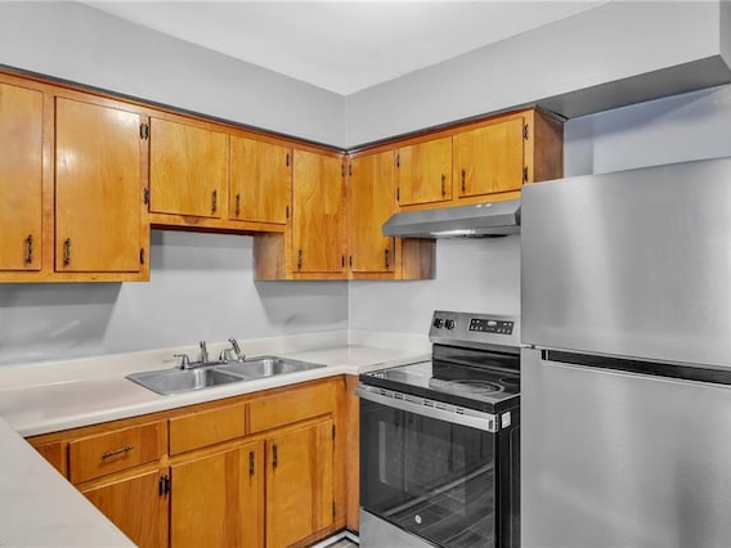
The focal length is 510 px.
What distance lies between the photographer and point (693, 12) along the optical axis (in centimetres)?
180

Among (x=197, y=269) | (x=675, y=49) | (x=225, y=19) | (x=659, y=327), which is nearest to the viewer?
(x=659, y=327)

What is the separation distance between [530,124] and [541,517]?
1608mm

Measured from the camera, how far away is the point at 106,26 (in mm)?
2127

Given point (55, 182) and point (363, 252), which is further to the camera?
point (363, 252)

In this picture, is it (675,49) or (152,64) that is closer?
(675,49)

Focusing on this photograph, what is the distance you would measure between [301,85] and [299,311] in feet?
4.37

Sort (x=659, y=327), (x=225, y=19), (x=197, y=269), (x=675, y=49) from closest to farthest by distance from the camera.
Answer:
1. (x=659, y=327)
2. (x=675, y=49)
3. (x=225, y=19)
4. (x=197, y=269)

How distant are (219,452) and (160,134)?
4.65 ft

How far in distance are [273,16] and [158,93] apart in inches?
24.1

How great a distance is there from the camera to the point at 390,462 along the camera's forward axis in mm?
2376

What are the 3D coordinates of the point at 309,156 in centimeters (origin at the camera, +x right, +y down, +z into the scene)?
(-32, -68, 295)

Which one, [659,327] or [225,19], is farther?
[225,19]

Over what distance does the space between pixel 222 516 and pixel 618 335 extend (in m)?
1.69

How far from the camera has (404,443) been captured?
2.31m

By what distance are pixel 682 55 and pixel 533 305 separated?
3.40ft

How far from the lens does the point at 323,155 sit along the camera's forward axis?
3.03m

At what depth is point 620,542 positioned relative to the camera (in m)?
1.60

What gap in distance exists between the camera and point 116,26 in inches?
84.9

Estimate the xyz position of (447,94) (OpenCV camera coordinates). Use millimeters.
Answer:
(408, -895, 2560)

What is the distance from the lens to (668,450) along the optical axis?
1.51m

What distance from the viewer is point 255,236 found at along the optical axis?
2974 millimetres

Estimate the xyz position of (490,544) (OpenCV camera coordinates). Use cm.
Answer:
(48, 103, 194)
